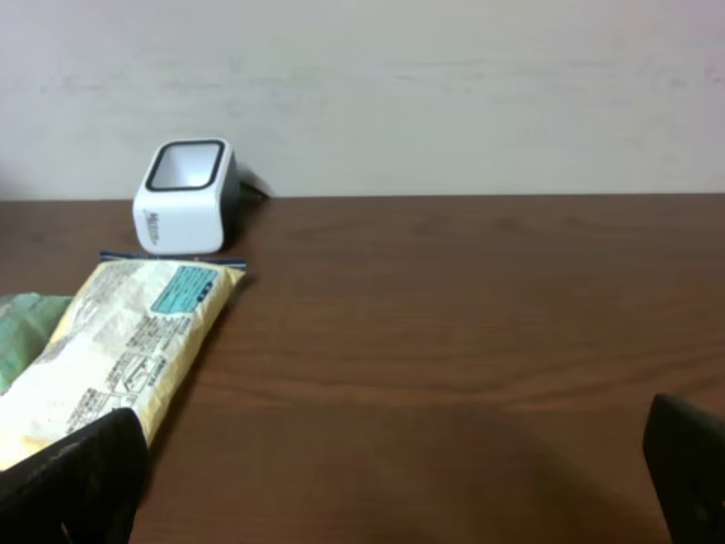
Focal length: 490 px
Check whether the spot at (47, 437) lies at a greater depth than the spot at (462, 126). No
What depth would a depth sensor at the camera report for the spot at (641, 127), in centimeters? 53.5
How far would I have to move to get from the spot at (333, 413) to the spot at (47, 437) in a straight line, in centimeters? 16.1
Which one is farther, camera-wise: the spot at (333, 413) or the spot at (182, 52)? spot at (182, 52)
If I'm looking through this camera, how far away is the spot at (287, 313), in centimeters? 41.5
Give me the depth of the spot at (576, 426). (Unit: centimeters) 29.4
